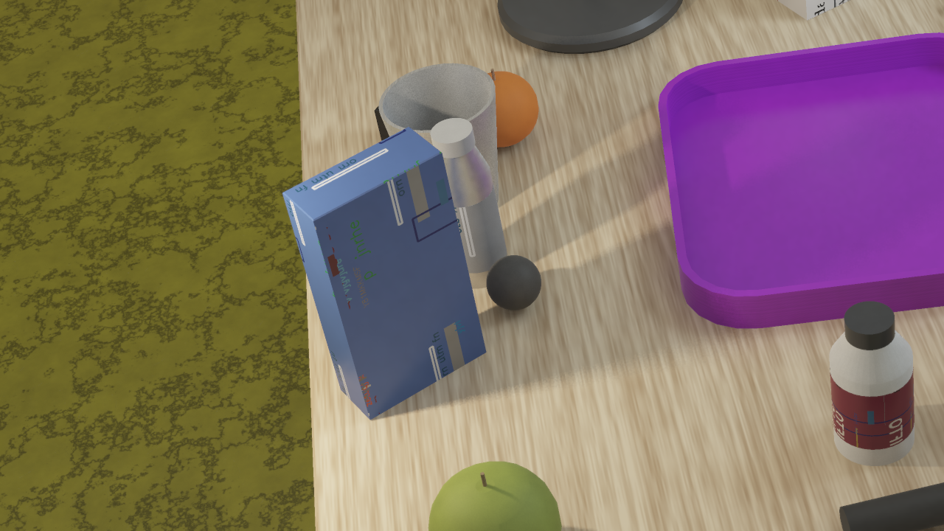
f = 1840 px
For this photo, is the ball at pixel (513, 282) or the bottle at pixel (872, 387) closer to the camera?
The bottle.

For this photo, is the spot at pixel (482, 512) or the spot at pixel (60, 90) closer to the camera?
The spot at pixel (482, 512).

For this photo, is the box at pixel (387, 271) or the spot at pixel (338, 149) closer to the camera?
The box at pixel (387, 271).

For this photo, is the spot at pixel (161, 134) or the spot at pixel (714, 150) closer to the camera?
The spot at pixel (714, 150).

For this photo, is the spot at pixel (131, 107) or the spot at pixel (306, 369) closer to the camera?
The spot at pixel (306, 369).

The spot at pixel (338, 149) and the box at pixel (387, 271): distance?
0.33m.

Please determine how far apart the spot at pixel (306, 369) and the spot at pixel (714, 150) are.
1.09m.

